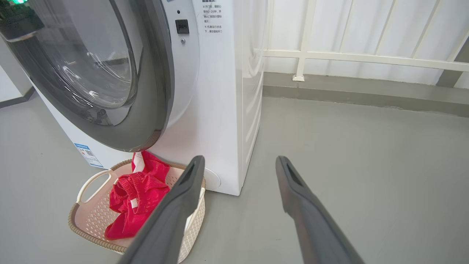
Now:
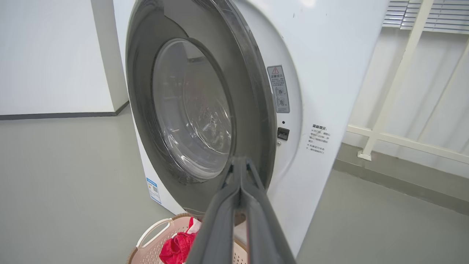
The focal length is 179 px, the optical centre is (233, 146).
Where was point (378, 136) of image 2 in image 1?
[306, 54]
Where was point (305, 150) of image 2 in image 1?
[205, 34]
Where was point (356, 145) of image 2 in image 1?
[291, 72]
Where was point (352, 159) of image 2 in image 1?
[287, 83]
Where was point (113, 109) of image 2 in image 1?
[20, 94]
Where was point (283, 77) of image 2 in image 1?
out of view
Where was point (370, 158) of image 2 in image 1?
[303, 79]
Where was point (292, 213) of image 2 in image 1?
[219, 115]
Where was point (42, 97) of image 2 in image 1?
out of view
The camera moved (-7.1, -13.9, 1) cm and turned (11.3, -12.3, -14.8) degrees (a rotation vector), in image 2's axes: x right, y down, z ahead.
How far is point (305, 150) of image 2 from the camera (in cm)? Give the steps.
Same point in image 1: (205, 34)
Lens distortion: small
Corrected for the turn = (205, 34) rotated by (-11.3, 12.3, 14.8) degrees = (267, 79)
Parallax in y = 79 - 150 = -71 px
Pixels from centre = 79 - 146 = -67 px
Depth = (focal length * move down - pixels from centre * move ahead) / parallax = (179 * (-13.9) - (-67) * 1) / (-71) = (-2488.1 - (-67)) / (-71) = -2421.1 / (-71) = 34.1 cm
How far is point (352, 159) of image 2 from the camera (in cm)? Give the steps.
Same point in image 1: (287, 83)
Lens distortion: small
Corrected for the turn = (287, 83) rotated by (-11.3, 12.3, 14.8) degrees = (340, 138)
Parallax in y = 138 - 159 = -21 px
Pixels from centre = 138 - 146 = -8 px
Depth = (focal length * move down - pixels from centre * move ahead) / parallax = (179 * (-13.9) - (-8) * 1) / (-21) = (-2488.1 - (-8)) / (-21) = -2480.1 / (-21) = 118.1 cm
